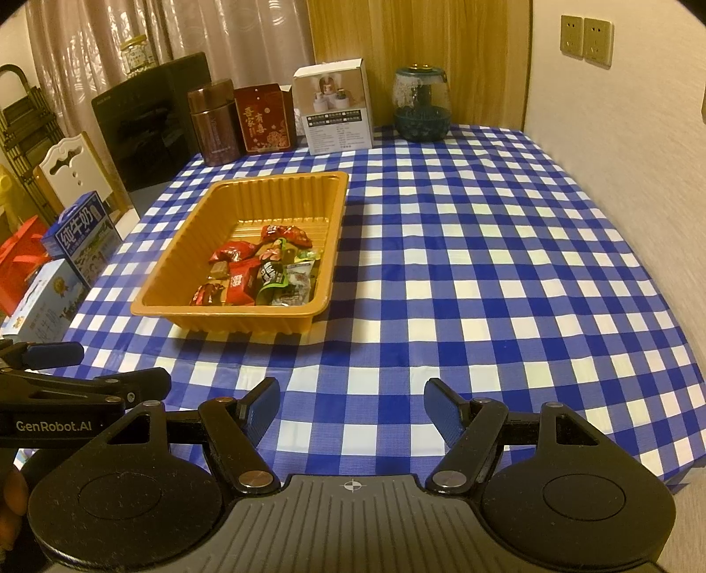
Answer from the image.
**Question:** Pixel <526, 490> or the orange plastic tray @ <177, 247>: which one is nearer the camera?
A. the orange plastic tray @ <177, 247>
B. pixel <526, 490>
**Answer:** B

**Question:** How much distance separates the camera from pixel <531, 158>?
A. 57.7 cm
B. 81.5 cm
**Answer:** A

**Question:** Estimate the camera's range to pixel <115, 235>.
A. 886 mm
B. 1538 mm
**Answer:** A

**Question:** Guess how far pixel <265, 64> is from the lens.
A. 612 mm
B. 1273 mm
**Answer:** B

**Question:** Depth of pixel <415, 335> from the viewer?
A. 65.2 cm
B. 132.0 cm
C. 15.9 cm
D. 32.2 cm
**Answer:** D

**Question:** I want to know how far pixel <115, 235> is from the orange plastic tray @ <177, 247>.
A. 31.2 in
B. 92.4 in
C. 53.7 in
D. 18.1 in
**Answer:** A

